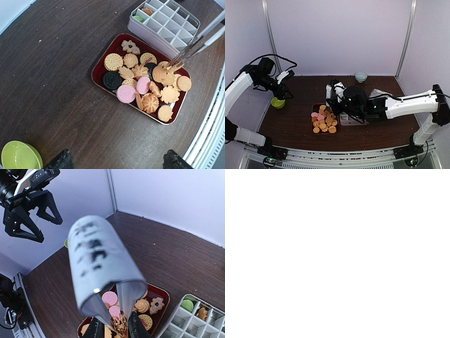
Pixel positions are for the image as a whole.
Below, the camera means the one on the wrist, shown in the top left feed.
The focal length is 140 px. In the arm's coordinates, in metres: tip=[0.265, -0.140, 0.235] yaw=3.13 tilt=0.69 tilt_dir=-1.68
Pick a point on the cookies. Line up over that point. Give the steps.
Cookies: pixel (146, 83)
Spot straight below the gripper: (110, 134)
Offset right in the picture ≈ 0.084 m
Offset up in the picture ≈ 0.123 m
Picture right, in the arm's axes = (cos(yaw), sin(yaw)) = (cos(3.13), sin(3.13)) = (-1.000, 0.012)
Picture up, in the arm's axes = (-sin(yaw), cos(yaw)) = (-0.012, -1.000)
Move = offset right * picture right + offset up * picture up = 0.084 * (-1.000, 0.012) + 0.123 * (-0.012, -1.000) = (-0.085, -0.122) m
Goal = tip + move = (0.265, -0.140) + (-0.085, -0.122) = (0.180, -0.262) m
Distance to move = sqrt((-0.085)^2 + (-0.122)^2) = 0.149 m
Lined up before moving (within 0.02 m)? 0.149 >= 0.02, so no
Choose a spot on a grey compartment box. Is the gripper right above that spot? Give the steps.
Grey compartment box: pixel (166, 21)
Spot straight below the gripper: (110, 134)
Offset right in the picture ≈ 0.159 m
Offset up in the picture ≈ 0.314 m
Picture right, in the arm's axes = (cos(yaw), sin(yaw)) = (cos(3.13), sin(3.13)) = (-1.000, 0.012)
Picture up, in the arm's axes = (-sin(yaw), cos(yaw)) = (-0.012, -1.000)
Move = offset right * picture right + offset up * picture up = 0.159 * (-1.000, 0.012) + 0.314 * (-0.012, -1.000) = (-0.163, -0.312) m
Goal = tip + move = (0.265, -0.140) + (-0.163, -0.312) = (0.102, -0.452) m
Distance to move = sqrt((-0.163)^2 + (-0.312)^2) = 0.352 m
Lined up (within 0.02 m)? 0.352 >= 0.02, so no
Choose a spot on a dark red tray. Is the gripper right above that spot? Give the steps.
Dark red tray: pixel (99, 81)
Spot straight below the gripper: (110, 134)
Offset right in the picture ≈ -0.029 m
Offset up in the picture ≈ 0.128 m
Picture right, in the arm's axes = (cos(yaw), sin(yaw)) = (cos(3.13), sin(3.13)) = (-1.000, 0.012)
Picture up, in the arm's axes = (-sin(yaw), cos(yaw)) = (-0.012, -1.000)
Move = offset right * picture right + offset up * picture up = -0.029 * (-1.000, 0.012) + 0.128 * (-0.012, -1.000) = (0.027, -0.128) m
Goal = tip + move = (0.265, -0.140) + (0.027, -0.128) = (0.292, -0.268) m
Distance to move = sqrt(0.027^2 + (-0.128)^2) = 0.131 m
Lined up (within 0.02 m)? 0.131 >= 0.02, so no
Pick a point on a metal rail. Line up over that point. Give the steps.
Metal rail: pixel (223, 107)
Spot straight below the gripper: (110, 134)
Offset right in the picture ≈ 0.372 m
Offset up in the picture ≈ 0.059 m
Picture right, in the arm's axes = (cos(yaw), sin(yaw)) = (cos(3.13), sin(3.13)) = (-1.000, 0.012)
Picture up, in the arm's axes = (-sin(yaw), cos(yaw)) = (-0.012, -1.000)
Move = offset right * picture right + offset up * picture up = 0.372 * (-1.000, 0.012) + 0.059 * (-0.012, -1.000) = (-0.373, -0.055) m
Goal = tip + move = (0.265, -0.140) + (-0.373, -0.055) = (-0.108, -0.195) m
Distance to move = sqrt((-0.373)^2 + (-0.055)^2) = 0.377 m
Lined up before moving (within 0.02 m)? 0.377 >= 0.02, so no
